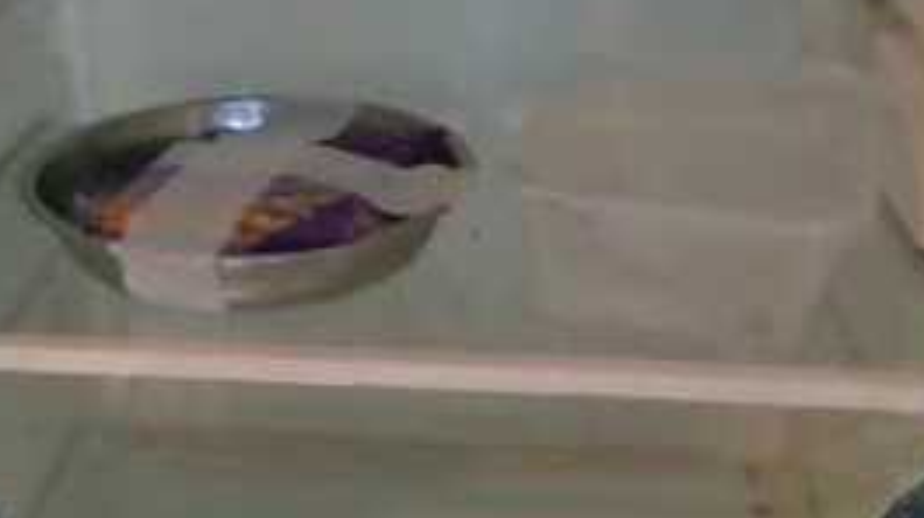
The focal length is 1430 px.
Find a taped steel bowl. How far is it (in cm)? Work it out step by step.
Position in the image: (246, 190)
Edge pixels: (33, 206), (449, 206)
Span in the image = 449 - 33 = 416 px
Real span ≈ 14.3 cm
Depth = focal length * real span / span in the image = 1430 * 14.3 / 416 = 49.2 cm
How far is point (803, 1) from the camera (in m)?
0.616
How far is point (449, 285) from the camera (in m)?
0.482
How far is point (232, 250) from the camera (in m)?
0.461
